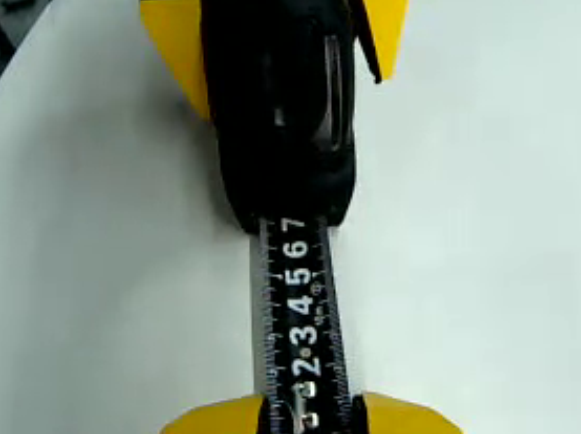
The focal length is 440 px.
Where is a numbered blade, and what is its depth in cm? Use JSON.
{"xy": [300, 319], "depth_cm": 13.1}
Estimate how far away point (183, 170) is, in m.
0.185
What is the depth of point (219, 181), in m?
0.182
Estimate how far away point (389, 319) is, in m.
0.143
